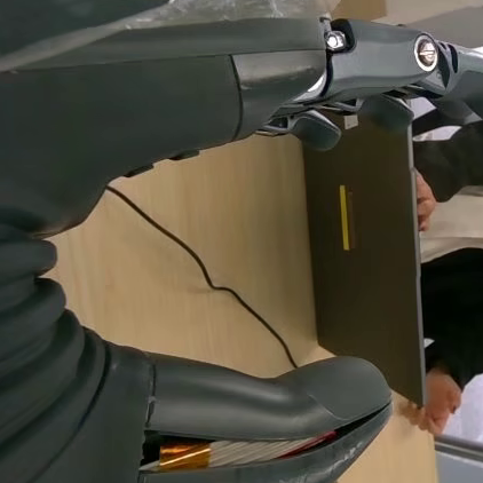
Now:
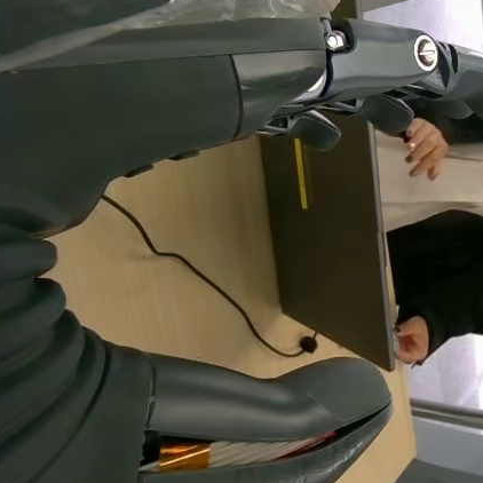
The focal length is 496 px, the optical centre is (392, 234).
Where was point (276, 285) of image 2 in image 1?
[314, 316]
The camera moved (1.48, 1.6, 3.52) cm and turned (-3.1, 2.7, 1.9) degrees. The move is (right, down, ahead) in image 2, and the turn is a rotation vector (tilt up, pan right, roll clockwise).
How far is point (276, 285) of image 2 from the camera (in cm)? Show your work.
Match in image 1: (314, 316)
Lens distortion: small
Corrected for the turn = (314, 316) rotated by (3.1, -2.7, -1.9) degrees = (293, 292)
Shift in x = 293 - 276 = 17 px
Pixels from centre = 293 - 392 = -99 px
Depth = (focal length × move right - pixels from centre × move ahead) / shift = (496 × 1.48 - (-99) × 3.52) / 17 = (734.08 - (-348.48)) / 17 = 1082.56 / 17 = 63.7 cm
